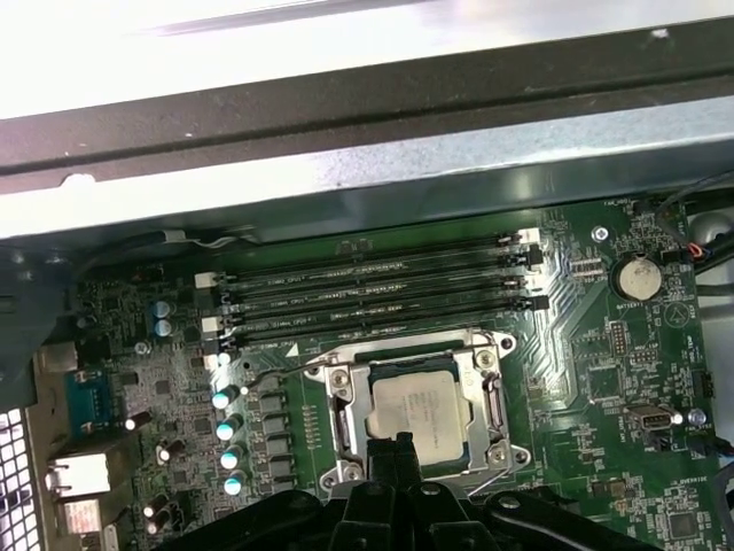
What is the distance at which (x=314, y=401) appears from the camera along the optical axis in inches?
8.69

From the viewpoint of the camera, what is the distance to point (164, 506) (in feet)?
0.713

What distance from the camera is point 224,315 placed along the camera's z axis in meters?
0.209

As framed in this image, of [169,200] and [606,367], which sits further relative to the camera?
[606,367]

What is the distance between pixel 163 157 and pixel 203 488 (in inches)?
7.83

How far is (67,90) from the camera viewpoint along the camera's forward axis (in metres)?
0.243

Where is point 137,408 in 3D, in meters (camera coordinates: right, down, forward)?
(-0.112, 0.063, 0.222)

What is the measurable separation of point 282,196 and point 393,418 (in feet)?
0.533

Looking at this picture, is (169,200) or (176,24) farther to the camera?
(176,24)

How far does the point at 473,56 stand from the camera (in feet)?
0.228

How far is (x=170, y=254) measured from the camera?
21.3 cm

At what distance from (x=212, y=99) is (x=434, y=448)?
18.6 cm

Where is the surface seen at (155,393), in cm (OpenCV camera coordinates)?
(-10.3, 5.5, 22.2)

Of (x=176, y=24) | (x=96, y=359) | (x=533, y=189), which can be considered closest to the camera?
(x=533, y=189)

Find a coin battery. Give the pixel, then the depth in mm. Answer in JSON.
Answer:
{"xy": [637, 276], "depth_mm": 214}

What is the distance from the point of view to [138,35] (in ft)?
0.798

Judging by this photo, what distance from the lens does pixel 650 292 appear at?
213mm

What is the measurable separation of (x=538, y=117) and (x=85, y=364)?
0.211m

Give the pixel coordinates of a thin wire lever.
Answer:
[287, 370]
